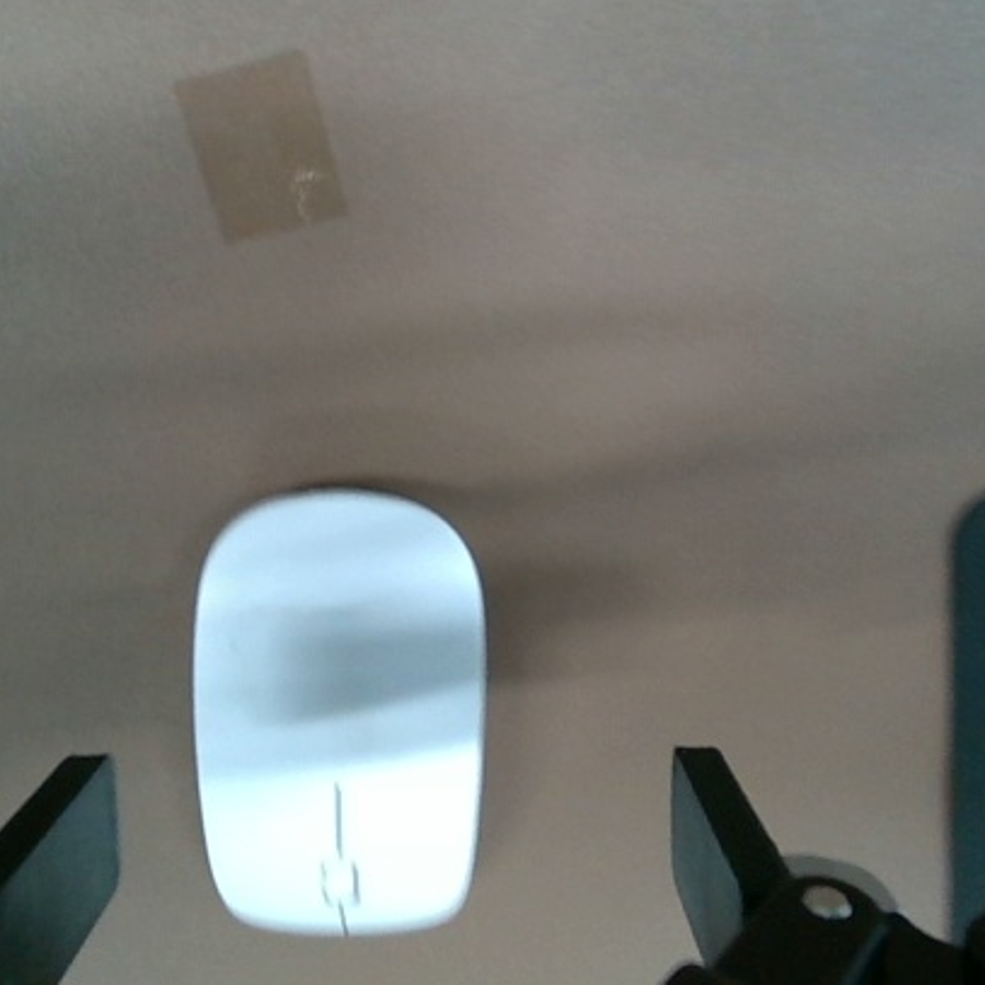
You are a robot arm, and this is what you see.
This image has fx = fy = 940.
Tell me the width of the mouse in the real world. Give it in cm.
5.9
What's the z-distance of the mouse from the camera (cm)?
18.9
